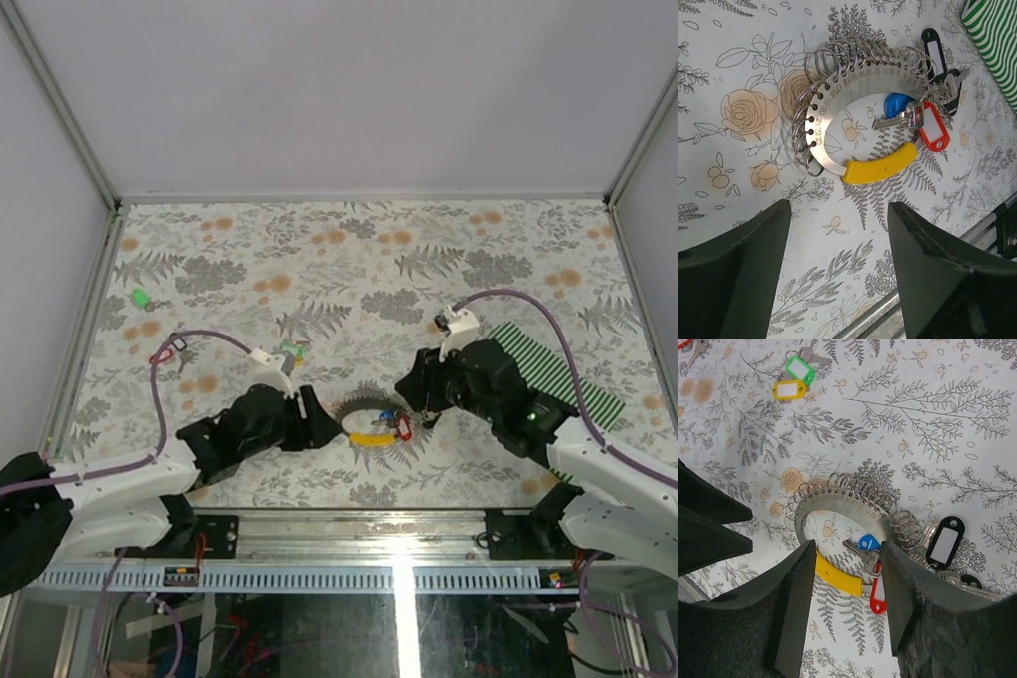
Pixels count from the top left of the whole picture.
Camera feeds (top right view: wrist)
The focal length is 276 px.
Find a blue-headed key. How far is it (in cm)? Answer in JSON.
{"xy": [898, 106], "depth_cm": 22.6}
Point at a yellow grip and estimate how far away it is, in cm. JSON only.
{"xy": [878, 164], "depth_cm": 21.9}
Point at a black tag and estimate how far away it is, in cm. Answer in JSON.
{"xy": [932, 50], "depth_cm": 25.0}
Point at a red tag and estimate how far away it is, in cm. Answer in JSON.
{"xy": [932, 127], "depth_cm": 24.3}
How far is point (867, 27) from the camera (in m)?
0.207
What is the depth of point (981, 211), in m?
0.339
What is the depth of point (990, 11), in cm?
28.2
